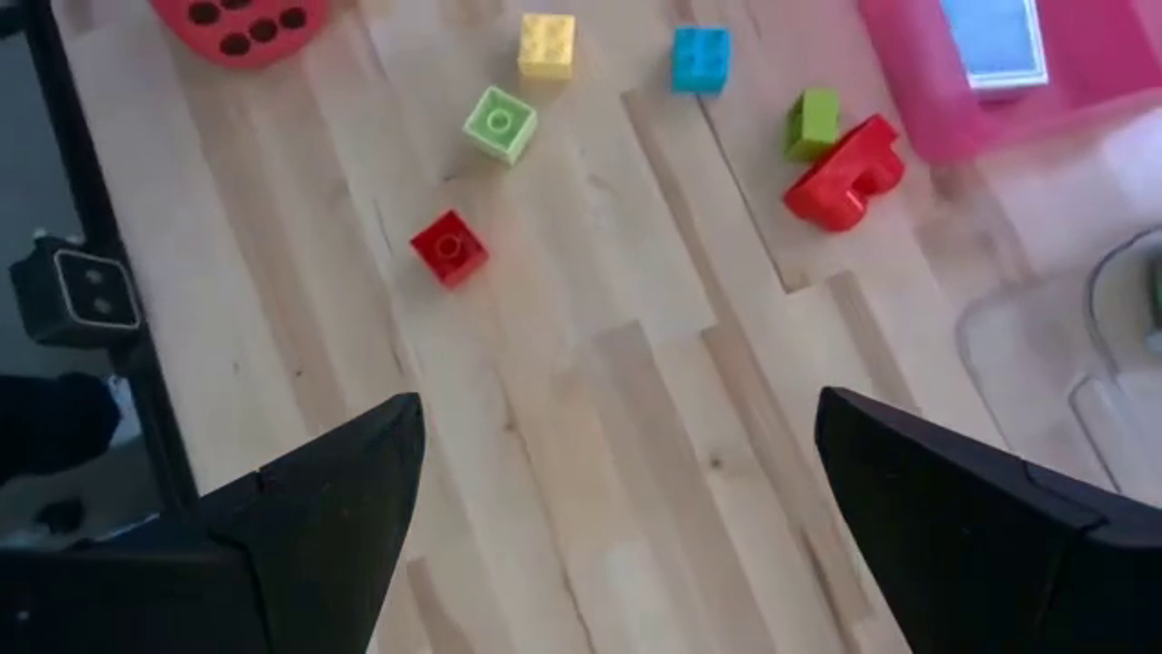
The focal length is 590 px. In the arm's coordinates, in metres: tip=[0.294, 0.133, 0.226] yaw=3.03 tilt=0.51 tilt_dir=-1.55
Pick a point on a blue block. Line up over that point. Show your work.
Blue block: at (703, 51)
Going straight down, the gripper lands at: (628, 411)
Offset right in the picture ≈ 0.047 m
Offset up in the picture ≈ 0.211 m
Picture right, in the arm's axes = (cos(yaw), sin(yaw)) = (cos(3.03), sin(3.03)) = (-0.994, 0.111)
Picture up, in the arm's axes = (-sin(yaw), cos(yaw)) = (-0.111, -0.994)
Move = offset right · picture right + offset up · picture up = 0.047 · (-0.994, 0.111) + 0.211 · (-0.111, -0.994) = (-0.070, -0.205) m
New position = tip + move = (0.294, 0.133) + (-0.070, -0.205) = (0.224, -0.072) m
Distance to move = √((-0.070)² + (-0.205)²) = 0.217 m
Lined up before the move (within 0.02 m)? 0.217 ≥ 0.02, so no
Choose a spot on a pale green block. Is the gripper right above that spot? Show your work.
Pale green block: at (502, 120)
Going straight down, the gripper lands at: (628, 411)
Offset right in the picture ≈ -0.072 m
Offset up in the picture ≈ 0.169 m
Picture right, in the arm's axes = (cos(yaw), sin(yaw)) = (cos(3.03), sin(3.03)) = (-0.994, 0.111)
Picture up, in the arm's axes = (-sin(yaw), cos(yaw)) = (-0.111, -0.994)
Move = offset right · picture right + offset up · picture up = -0.072 · (-0.994, 0.111) + 0.169 · (-0.111, -0.994) = (0.053, -0.176) m
New position = tip + move = (0.294, 0.133) + (0.053, -0.176) = (0.347, -0.043) m
Distance to move = √(0.053² + (-0.176)²) = 0.184 m
Lined up (within 0.02 m)? 0.184 ≥ 0.02, so no
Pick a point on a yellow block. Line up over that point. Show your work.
Yellow block: at (547, 28)
Going straight down, the gripper lands at: (628, 411)
Offset right in the picture ≈ -0.047 m
Offset up in the picture ≈ 0.227 m
Picture right, in the arm's axes = (cos(yaw), sin(yaw)) = (cos(3.03), sin(3.03)) = (-0.994, 0.111)
Picture up, in the arm's axes = (-sin(yaw), cos(yaw)) = (-0.111, -0.994)
Move = offset right · picture right + offset up · picture up = -0.047 · (-0.994, 0.111) + 0.227 · (-0.111, -0.994) = (0.022, -0.231) m
New position = tip + move = (0.294, 0.133) + (0.022, -0.231) = (0.316, -0.098) m
Distance to move = √(0.022² + (-0.231)²) = 0.232 m
Lined up before the move (within 0.02 m)? 0.232 ≥ 0.02, so no
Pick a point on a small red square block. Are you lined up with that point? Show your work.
Small red square block: at (449, 247)
Going straight down, the gripper lands at: (628, 411)
Offset right in the picture ≈ -0.101 m
Offset up in the picture ≈ 0.091 m
Picture right, in the arm's axes = (cos(yaw), sin(yaw)) = (cos(3.03), sin(3.03)) = (-0.994, 0.111)
Picture up, in the arm's axes = (-sin(yaw), cos(yaw)) = (-0.111, -0.994)
Move = offset right · picture right + offset up · picture up = -0.101 · (-0.994, 0.111) + 0.091 · (-0.111, -0.994) = (0.090, -0.102) m
New position = tip + move = (0.294, 0.133) + (0.090, -0.102) = (0.384, 0.031) m
Distance to move = √(0.090² + (-0.102)²) = 0.136 m
Lined up (within 0.02 m)? 0.136 ≥ 0.02, so no
